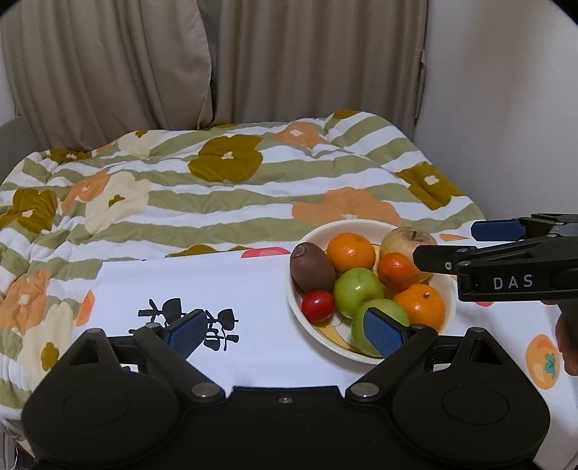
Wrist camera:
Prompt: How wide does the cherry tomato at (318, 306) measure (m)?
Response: 0.033 m

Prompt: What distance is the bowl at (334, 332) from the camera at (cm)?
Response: 27.0 cm.

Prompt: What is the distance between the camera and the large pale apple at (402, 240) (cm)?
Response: Depth: 28.1 cm.

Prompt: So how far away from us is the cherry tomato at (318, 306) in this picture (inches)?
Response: It's 10.2 in away.

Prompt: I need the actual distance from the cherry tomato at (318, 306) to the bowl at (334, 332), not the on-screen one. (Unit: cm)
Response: My estimate is 3.8 cm.

